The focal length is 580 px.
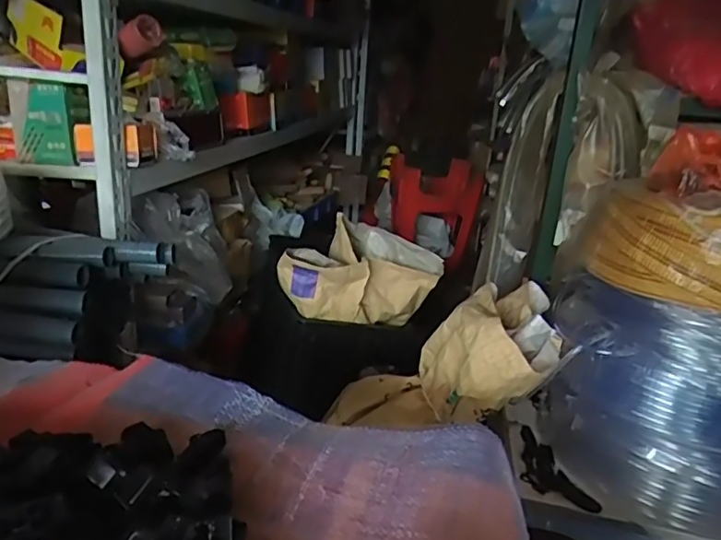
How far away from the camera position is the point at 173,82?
3.675 ft

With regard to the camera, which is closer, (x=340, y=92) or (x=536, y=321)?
(x=536, y=321)

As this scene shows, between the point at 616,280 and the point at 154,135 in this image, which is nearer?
the point at 616,280

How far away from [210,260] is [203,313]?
0.112m

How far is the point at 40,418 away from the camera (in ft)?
1.589

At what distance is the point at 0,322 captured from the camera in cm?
72.0

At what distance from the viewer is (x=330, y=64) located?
204.6 centimetres

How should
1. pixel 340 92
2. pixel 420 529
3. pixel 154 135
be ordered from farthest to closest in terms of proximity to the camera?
pixel 340 92
pixel 154 135
pixel 420 529

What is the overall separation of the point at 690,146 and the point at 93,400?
0.767 m

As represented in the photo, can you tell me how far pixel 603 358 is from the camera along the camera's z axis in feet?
2.579

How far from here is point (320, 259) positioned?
3.606ft

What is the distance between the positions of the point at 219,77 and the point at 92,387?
3.279ft

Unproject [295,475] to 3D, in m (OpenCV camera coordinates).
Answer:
(-0.051, 0.162, 0.459)

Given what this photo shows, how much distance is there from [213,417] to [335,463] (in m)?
0.116

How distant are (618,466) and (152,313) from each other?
2.721 ft

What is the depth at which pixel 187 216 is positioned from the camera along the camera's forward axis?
1.232m

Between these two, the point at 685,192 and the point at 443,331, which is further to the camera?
the point at 443,331

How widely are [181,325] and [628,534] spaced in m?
0.834

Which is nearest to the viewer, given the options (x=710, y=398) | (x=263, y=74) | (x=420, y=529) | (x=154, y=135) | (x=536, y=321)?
(x=420, y=529)

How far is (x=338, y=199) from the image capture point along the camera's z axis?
2386mm

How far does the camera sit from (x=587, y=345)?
31.68 inches

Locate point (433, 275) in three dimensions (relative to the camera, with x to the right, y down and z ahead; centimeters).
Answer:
(15.5, 1.1, 123.1)

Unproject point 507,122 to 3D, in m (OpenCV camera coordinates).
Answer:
(0.370, -0.372, 1.466)
